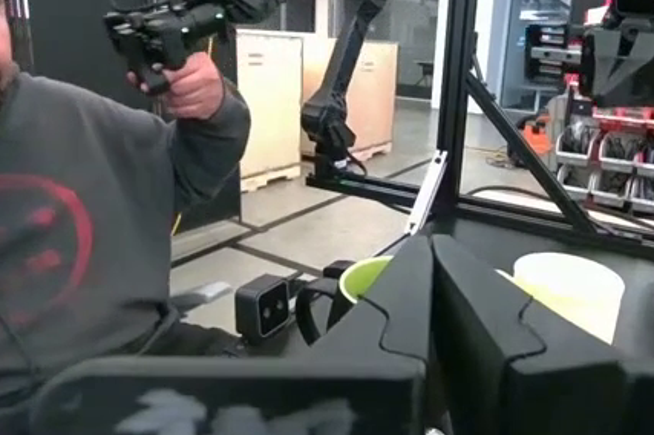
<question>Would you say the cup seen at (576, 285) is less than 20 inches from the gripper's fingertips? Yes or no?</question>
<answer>yes</answer>
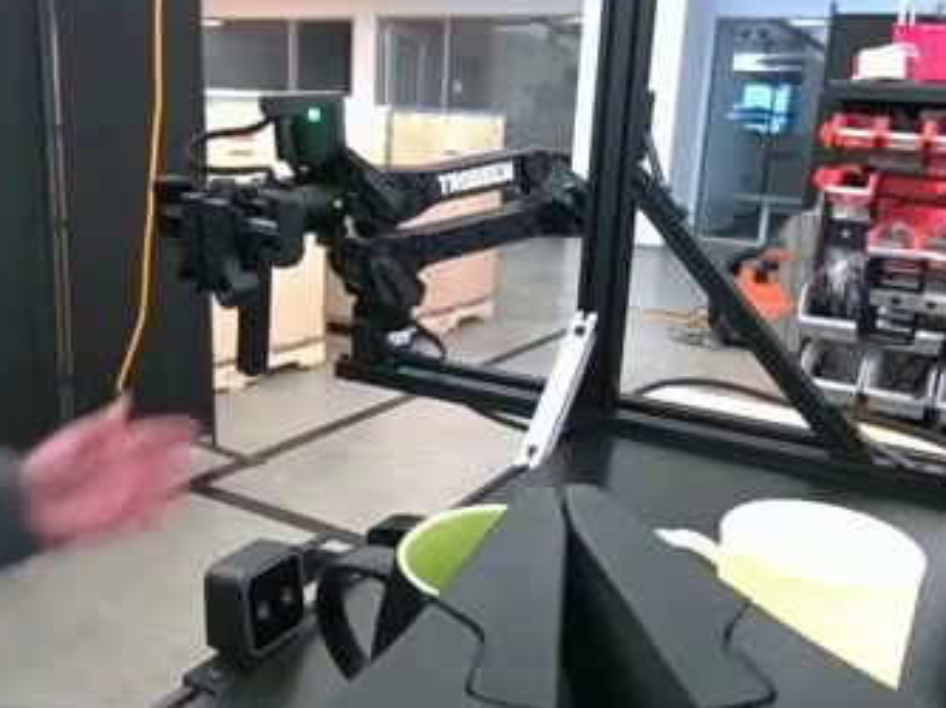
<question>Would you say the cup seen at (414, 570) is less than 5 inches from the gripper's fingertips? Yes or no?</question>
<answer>no</answer>
